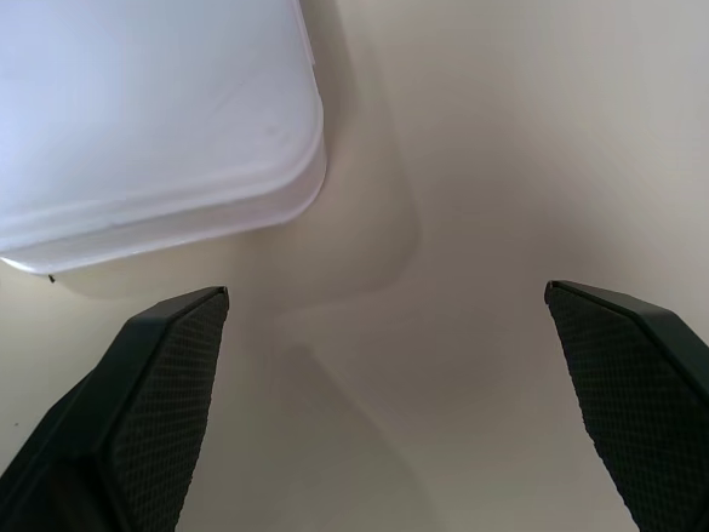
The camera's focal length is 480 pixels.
| distance from camera to the point at x=169, y=324 | 0.073m. |
| depth reading for the point at x=436, y=238 | 0.118m. |
| the point at x=137, y=408 camera distance | 0.061m. |
| the point at x=135, y=222 or the point at x=629, y=450 in front | The point at x=629, y=450. |
